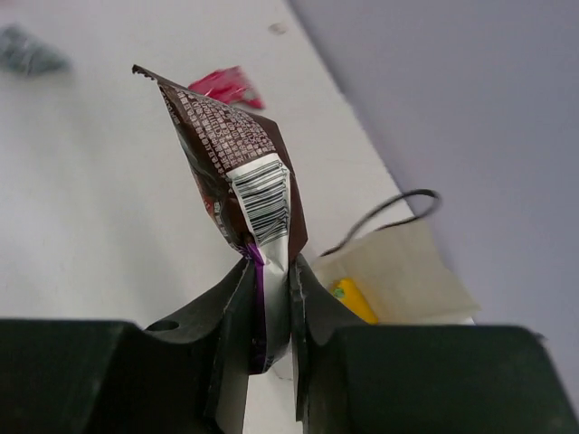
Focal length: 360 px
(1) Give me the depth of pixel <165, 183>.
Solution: approx. 0.475 m
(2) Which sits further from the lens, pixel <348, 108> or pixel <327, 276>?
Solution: pixel <348, 108>
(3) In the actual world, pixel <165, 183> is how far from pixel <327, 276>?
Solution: approx. 0.251 m
